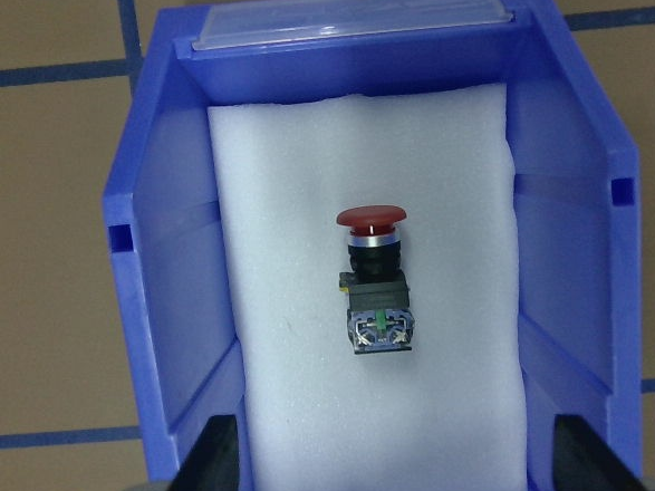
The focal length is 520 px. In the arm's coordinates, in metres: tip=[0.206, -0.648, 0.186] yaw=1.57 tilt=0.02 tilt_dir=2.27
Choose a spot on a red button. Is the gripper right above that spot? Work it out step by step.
Red button: at (368, 220)
Going straight down, the gripper lands at: (381, 322)
Error right in the picture ≈ -0.006 m
Error up in the picture ≈ 0.056 m
Picture right, in the arm's axes = (cos(yaw), sin(yaw)) = (cos(1.57), sin(1.57)) = (0.001, 1.000)
Picture up, in the arm's axes = (-sin(yaw), cos(yaw)) = (-1.000, 0.001)
Move = error right × picture right + error up × picture up = -0.006 × (0.001, 1.000) + 0.056 × (-1.000, 0.001) = (-0.056, -0.006) m
Target = tip + move = (0.206, -0.648) + (-0.056, -0.006) = (0.150, -0.654) m
Length of the move = √((-0.056)² + (-0.006)²) = 0.056 m
Lined up (within 0.02 m)? 0.056 ≥ 0.02, so no
